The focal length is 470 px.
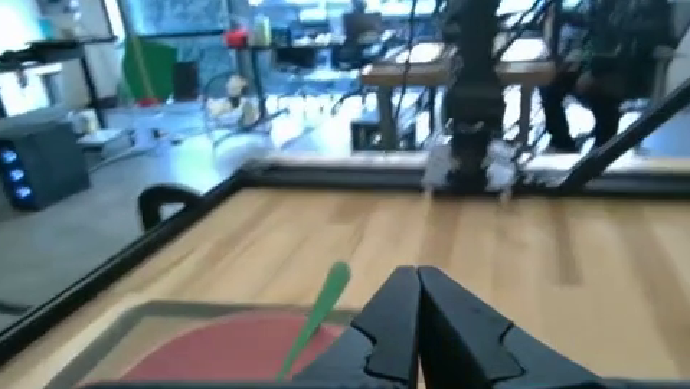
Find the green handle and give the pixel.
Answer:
(319, 311)

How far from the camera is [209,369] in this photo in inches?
12.34

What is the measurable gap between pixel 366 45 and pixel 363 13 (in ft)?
0.855

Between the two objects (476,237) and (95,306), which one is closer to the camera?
(95,306)

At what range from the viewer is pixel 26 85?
141.93 inches

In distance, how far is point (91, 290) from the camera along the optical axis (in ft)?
1.671

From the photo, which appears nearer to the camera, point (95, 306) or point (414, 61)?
point (95, 306)

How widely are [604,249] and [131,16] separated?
5.347 metres

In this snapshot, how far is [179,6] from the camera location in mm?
4706

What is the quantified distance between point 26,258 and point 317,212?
2.579 metres

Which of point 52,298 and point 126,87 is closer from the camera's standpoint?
point 52,298

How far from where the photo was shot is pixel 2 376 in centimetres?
40.5

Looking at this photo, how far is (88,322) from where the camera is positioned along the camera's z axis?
0.467m

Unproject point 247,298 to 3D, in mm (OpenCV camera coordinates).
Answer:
(-98, 106, 478)

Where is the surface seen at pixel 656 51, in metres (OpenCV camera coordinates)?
(1.541, -0.711, 2.211)

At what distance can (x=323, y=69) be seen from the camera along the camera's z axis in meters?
4.366

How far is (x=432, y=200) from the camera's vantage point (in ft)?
2.163

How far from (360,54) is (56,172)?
244.9cm
